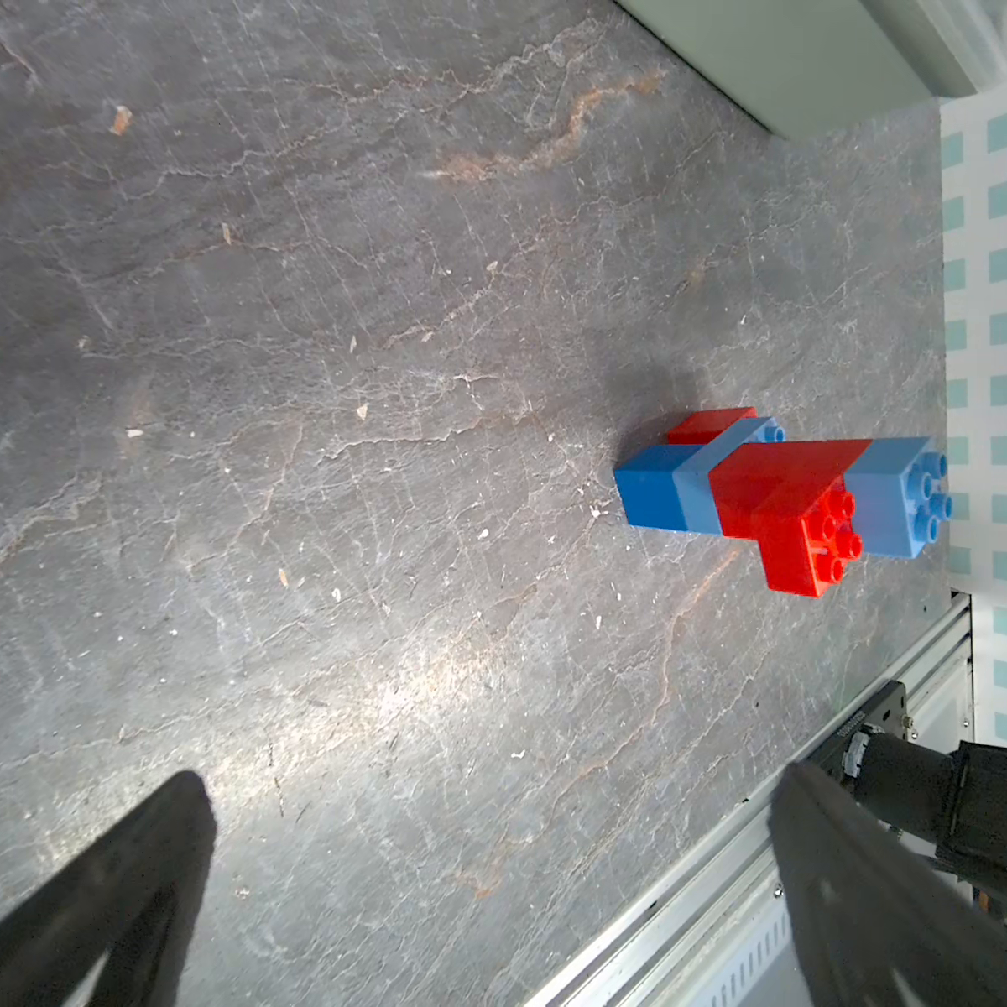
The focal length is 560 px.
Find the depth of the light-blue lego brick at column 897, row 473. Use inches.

8.2 inches

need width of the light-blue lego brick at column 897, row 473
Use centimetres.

3.7 centimetres

